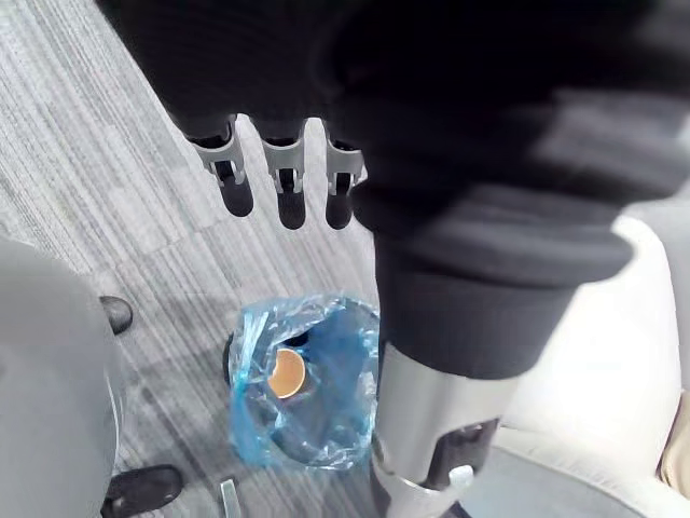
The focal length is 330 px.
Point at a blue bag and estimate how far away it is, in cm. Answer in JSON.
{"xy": [334, 389], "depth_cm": 52.0}
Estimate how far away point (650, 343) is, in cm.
67.0
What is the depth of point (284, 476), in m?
0.64
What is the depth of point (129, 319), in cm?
52.1
